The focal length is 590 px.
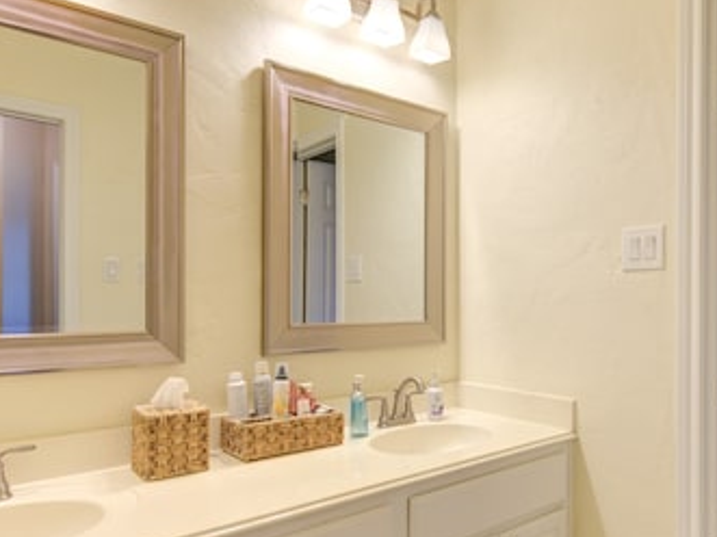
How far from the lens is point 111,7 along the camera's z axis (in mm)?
1517

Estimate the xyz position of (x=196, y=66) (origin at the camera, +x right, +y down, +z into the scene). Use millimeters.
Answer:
(-419, -533, 1616)

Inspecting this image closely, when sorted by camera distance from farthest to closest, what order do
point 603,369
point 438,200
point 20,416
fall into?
point 438,200
point 603,369
point 20,416

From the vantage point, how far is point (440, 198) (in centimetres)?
210

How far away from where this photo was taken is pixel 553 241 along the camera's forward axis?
5.89ft

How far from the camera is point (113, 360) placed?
4.80 feet

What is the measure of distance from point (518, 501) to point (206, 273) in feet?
3.44

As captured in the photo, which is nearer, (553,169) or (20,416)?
(20,416)

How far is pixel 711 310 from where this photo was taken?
1.42 metres

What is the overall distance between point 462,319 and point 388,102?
805 mm

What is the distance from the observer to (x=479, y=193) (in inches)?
81.4

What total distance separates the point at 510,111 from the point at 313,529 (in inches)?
56.9

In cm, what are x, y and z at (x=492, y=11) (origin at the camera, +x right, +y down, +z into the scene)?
(48, -90, 204)

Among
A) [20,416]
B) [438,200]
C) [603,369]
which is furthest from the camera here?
[438,200]

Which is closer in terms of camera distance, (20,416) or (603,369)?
(20,416)

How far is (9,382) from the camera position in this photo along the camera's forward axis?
1.37 meters

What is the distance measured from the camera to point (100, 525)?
112 centimetres

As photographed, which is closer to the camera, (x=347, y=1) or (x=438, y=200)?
(x=347, y=1)

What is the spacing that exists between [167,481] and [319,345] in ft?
1.92

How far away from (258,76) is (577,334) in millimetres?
1201

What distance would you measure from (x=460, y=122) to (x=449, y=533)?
1.41m

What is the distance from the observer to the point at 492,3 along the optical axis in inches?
80.4

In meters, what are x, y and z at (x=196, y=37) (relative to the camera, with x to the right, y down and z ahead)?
(-0.42, -0.61, 1.62)
